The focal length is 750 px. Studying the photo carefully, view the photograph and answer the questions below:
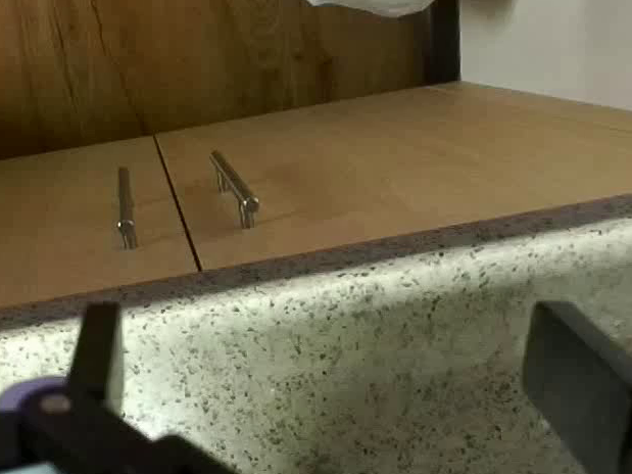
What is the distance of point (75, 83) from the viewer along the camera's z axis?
42.55 inches

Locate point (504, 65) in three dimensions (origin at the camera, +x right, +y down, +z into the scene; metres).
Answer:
(0.239, -0.221, 1.037)

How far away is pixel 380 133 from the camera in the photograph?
87.2cm

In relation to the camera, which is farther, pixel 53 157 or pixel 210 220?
pixel 53 157

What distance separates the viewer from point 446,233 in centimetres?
40.6

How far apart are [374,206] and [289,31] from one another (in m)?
0.646

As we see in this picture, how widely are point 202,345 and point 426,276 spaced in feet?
0.383

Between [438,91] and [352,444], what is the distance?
794mm

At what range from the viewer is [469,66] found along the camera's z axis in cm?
113.9

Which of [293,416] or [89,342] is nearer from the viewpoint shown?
[89,342]

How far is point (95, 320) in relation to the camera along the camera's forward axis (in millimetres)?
142

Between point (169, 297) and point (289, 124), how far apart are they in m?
0.691

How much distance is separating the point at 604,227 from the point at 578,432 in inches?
10.93

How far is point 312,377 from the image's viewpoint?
0.389m

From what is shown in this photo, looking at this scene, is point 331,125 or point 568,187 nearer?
point 568,187

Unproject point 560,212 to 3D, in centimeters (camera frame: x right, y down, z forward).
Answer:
(12.4, -1.2, 41.9)

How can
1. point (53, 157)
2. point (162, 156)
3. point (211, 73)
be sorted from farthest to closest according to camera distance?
point (211, 73) > point (53, 157) > point (162, 156)

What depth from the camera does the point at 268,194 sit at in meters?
0.648

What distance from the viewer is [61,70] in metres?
1.071

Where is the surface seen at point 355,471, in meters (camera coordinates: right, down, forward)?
(0.021, 0.128, 0.413)

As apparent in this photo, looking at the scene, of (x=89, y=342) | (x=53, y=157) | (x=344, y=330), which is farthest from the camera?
(x=53, y=157)

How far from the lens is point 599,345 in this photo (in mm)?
147

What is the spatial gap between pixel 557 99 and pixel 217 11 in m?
0.490
